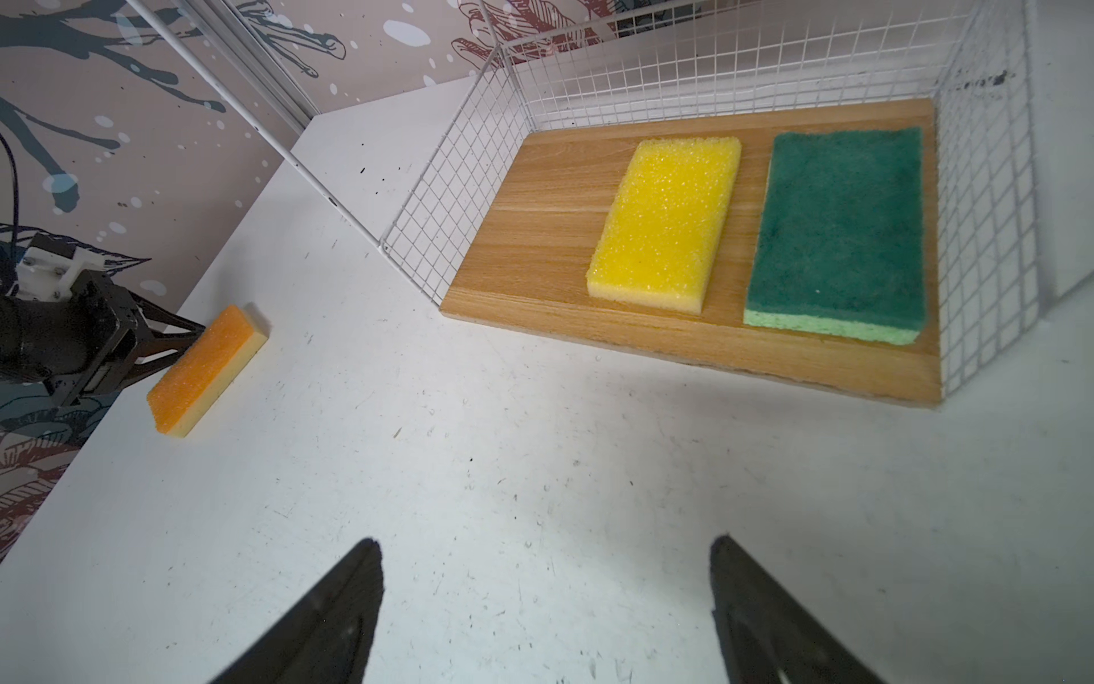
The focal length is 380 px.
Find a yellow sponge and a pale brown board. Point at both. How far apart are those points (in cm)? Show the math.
Yellow sponge: pixel (651, 264), depth ≈ 22.3 cm
Pale brown board: pixel (518, 286), depth ≈ 27.9 cm
Offset in the image plane ≈ 8.1 cm
Depth offset = 27.9 - 22.3 = 5.6 cm
Total distance = √(offset in the image plane² + depth offset²) = √(8.1² + 5.6²) = 9.8 cm
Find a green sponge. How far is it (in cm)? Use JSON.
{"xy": [837, 269], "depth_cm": 18.3}
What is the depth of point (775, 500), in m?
0.182
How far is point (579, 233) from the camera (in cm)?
28.3
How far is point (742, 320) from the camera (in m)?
0.210
